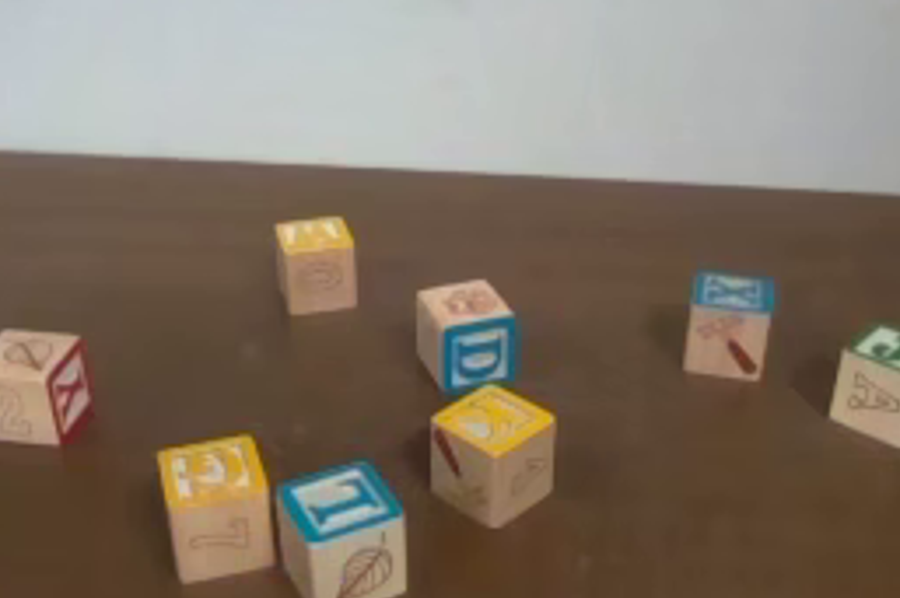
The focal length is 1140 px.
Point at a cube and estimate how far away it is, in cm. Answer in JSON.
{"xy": [337, 505], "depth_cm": 33.6}
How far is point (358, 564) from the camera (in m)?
0.332
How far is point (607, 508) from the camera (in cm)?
38.3
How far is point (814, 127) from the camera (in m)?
0.597
